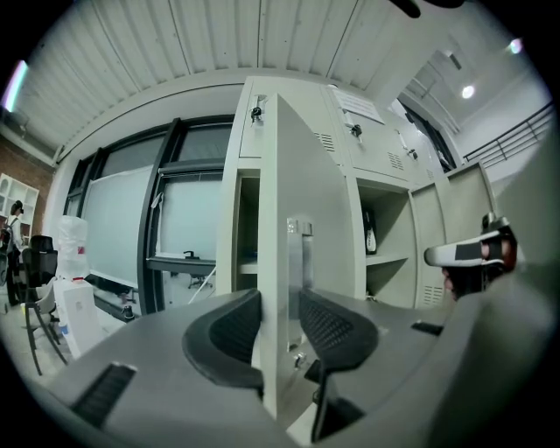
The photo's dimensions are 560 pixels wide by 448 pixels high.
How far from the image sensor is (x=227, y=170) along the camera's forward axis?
0.270 meters

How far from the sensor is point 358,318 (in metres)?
0.046

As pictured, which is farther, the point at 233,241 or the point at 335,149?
the point at 335,149

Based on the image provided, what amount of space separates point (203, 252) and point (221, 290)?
874 mm

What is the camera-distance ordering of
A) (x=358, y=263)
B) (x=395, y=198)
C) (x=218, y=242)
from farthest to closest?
(x=395, y=198), (x=358, y=263), (x=218, y=242)

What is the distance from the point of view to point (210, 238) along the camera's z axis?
3.202 ft

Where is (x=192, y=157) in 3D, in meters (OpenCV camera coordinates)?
(-0.921, -0.724, 1.187)

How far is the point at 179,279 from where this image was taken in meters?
1.059

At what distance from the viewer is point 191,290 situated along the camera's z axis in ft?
3.454

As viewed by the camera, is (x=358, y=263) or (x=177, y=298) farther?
(x=177, y=298)

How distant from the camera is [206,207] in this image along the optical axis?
40.02 inches

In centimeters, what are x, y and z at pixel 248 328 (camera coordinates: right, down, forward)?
(-2.0, 6.9, 7.3)

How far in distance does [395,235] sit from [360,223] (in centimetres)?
29.3

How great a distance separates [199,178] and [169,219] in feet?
1.468

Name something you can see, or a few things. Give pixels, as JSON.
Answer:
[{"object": "metal handle", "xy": [301, 255]}]

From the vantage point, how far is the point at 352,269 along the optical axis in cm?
24.8

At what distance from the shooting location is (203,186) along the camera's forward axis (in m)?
1.046

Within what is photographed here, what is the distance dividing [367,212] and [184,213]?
4.156ft
